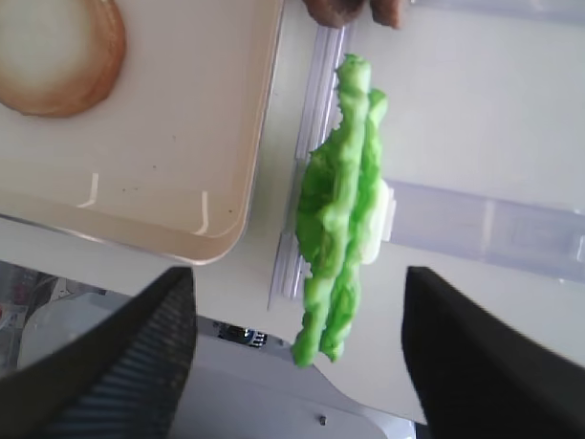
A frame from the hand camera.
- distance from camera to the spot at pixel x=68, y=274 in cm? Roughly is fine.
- 30 centimetres
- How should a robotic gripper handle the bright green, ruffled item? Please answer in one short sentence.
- It should grip the item gently near its middle, as it appears thin and could be torn or deformed.
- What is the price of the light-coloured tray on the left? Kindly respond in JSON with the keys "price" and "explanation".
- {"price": null, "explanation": "The price of the tray cannot be determined from the photo."}
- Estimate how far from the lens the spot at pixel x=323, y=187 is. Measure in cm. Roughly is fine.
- 24 centimetres
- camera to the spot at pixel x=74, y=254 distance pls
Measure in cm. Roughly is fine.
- 30 centimetres
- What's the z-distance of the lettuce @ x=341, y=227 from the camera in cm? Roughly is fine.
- 14 centimetres
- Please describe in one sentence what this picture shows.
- The picture is a close view from above of a ruffled green item resembling a lettuce leaf on a pale surface, beside a light-coloured tray holding a round tan item, with two dark, blurry gripper fingers at the lower edge.
